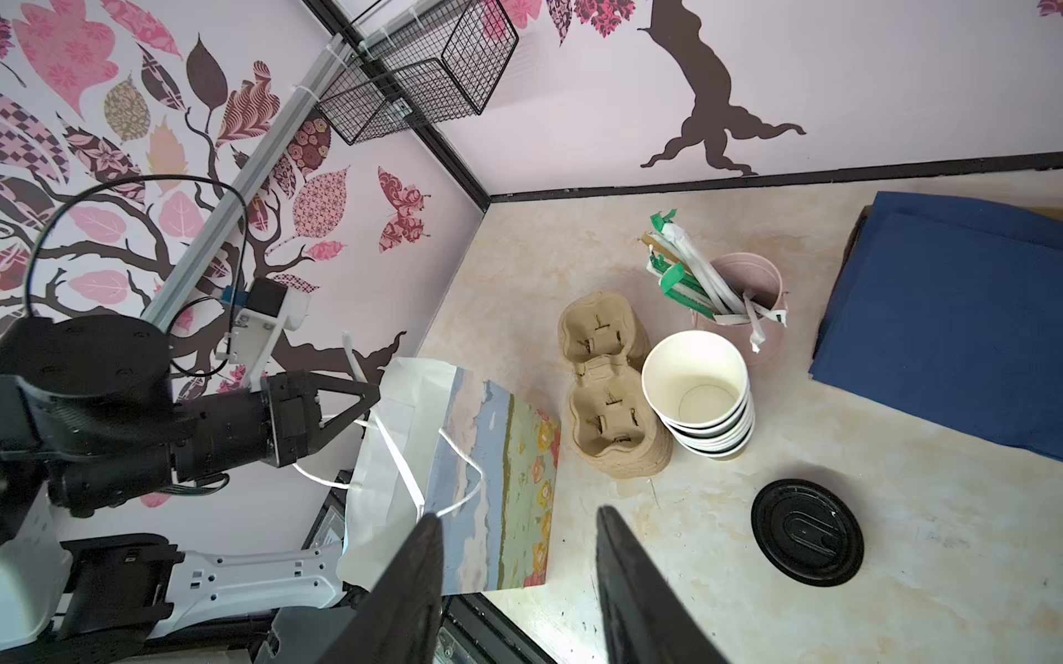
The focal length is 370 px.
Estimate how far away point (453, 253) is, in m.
1.010
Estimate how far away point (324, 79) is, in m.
0.689
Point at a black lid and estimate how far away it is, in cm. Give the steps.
Location: (806, 529)
Edges: (775, 565), (840, 500)
Size in pixels = √((840 - 775)² + (565 - 500)²) = 92 px
Real size ≈ 8.8 cm
Depth = focal length × real size / size in pixels = 370 × 8.8 / 92 = 35.4 cm
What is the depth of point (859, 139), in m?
0.535
